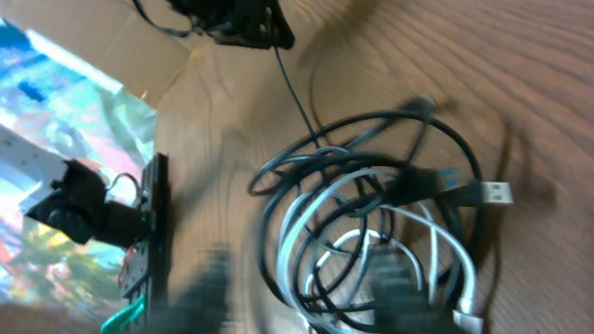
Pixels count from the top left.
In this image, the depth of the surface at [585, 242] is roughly fifteen centimetres.
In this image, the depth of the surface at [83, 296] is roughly one hundred thirty-two centimetres.
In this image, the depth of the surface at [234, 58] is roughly sixty-three centimetres.
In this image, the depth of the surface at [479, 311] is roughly seventeen centimetres.
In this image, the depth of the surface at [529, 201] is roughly seventeen centimetres.
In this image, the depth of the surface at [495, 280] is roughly seventeen centimetres.
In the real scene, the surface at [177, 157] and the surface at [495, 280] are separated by fifty-five centimetres, point to point.
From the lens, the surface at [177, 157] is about fifty-nine centimetres away.
